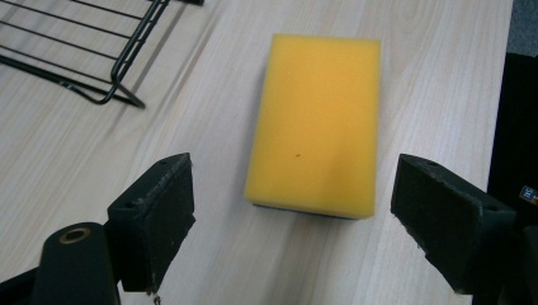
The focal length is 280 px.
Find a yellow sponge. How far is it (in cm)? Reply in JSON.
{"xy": [312, 158], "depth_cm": 15.3}
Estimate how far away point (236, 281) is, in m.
0.168
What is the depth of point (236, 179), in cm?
18.8
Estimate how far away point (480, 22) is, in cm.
20.9
